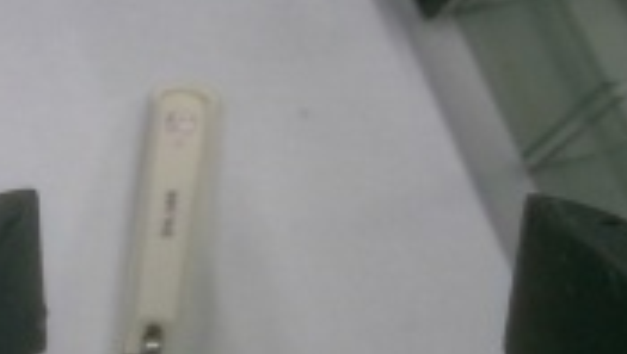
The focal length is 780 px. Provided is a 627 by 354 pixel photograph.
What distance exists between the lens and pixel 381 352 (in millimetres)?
180

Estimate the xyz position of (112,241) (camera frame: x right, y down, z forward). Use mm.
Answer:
(-46, 15, 174)

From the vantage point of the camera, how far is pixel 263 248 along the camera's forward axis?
0.598 feet

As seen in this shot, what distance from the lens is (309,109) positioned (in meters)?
0.199

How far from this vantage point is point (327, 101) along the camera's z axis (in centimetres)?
20.1

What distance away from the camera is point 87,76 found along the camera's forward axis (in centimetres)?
18.8

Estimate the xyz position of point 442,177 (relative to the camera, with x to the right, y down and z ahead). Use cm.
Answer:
(3.1, 0.0, 20.1)

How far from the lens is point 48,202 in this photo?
6.86 inches

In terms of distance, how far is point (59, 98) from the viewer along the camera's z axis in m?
0.184

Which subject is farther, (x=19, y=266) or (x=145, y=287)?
(x=145, y=287)

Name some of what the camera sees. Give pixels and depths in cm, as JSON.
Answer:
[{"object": "small cream nail clipper", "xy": [166, 230], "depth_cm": 16.5}]

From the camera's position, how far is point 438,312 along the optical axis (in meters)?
0.187

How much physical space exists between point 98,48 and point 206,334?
0.077 metres

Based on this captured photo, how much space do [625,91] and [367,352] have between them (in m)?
0.078

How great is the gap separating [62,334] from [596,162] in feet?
0.398

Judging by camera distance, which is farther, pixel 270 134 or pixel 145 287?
pixel 270 134

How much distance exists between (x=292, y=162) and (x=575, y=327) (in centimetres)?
10.9
